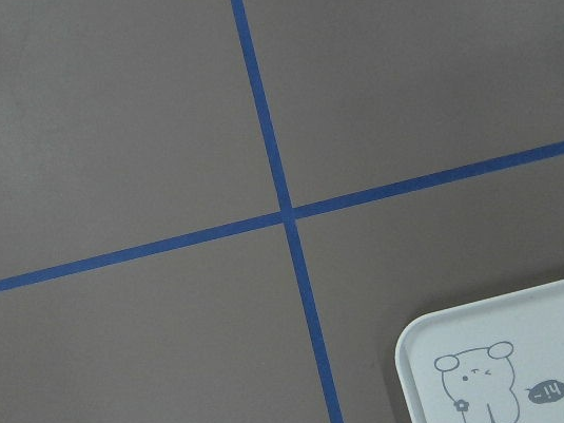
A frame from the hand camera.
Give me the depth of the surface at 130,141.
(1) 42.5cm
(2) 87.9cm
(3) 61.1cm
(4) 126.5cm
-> (1)
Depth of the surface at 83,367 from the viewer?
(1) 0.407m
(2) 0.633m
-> (1)
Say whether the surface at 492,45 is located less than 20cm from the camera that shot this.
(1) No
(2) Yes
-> (1)
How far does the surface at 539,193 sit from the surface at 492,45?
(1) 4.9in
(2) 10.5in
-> (1)
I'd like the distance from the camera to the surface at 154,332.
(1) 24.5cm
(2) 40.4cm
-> (2)
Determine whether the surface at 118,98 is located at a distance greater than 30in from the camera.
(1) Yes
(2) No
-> (2)
